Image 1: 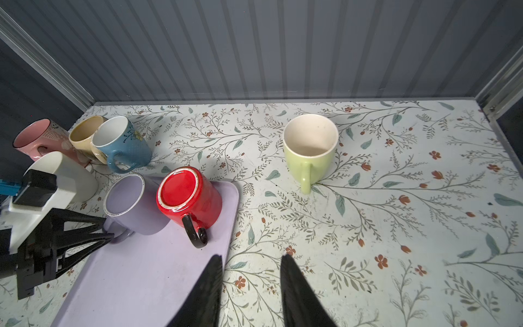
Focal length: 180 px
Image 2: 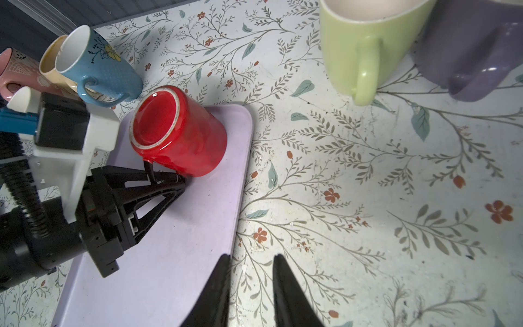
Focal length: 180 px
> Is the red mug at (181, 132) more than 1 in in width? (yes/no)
yes
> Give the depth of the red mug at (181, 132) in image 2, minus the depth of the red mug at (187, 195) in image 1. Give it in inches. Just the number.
-3.9
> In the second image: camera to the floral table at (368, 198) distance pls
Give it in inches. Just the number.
7.3
